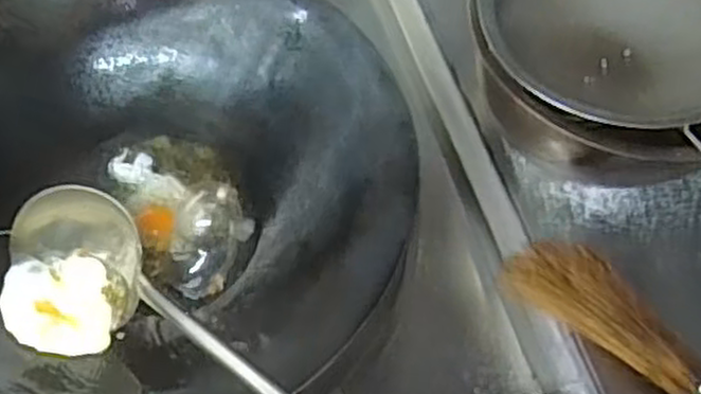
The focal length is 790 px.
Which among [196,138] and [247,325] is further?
[196,138]

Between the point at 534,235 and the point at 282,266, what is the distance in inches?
10.03

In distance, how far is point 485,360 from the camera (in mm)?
803

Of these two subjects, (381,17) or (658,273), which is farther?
(381,17)

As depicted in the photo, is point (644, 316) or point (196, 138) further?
point (196, 138)

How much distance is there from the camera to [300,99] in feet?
2.631

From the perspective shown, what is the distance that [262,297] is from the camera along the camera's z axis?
0.733 meters

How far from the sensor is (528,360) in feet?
2.629

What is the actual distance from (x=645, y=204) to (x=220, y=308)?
436 millimetres

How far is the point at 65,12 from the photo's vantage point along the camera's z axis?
2.574 feet

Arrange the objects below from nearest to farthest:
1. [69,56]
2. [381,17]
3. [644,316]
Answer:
1. [644,316]
2. [69,56]
3. [381,17]

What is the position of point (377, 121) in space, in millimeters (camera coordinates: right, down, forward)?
(24, -71, 739)

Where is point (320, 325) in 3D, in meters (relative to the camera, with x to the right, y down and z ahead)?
(-0.026, 0.104, 0.664)

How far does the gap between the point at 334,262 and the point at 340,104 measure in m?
0.162

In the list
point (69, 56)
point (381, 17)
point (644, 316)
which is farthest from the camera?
point (381, 17)

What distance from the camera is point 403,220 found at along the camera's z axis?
26.15 inches

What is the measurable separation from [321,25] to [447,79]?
186mm

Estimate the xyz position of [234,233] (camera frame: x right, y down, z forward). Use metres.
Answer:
(-0.114, 0.035, 0.777)

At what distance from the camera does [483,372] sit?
79.7 centimetres

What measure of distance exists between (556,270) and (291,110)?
0.964 ft

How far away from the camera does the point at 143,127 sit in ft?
2.740

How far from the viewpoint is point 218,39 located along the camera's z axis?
2.727 feet

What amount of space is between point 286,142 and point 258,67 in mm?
93
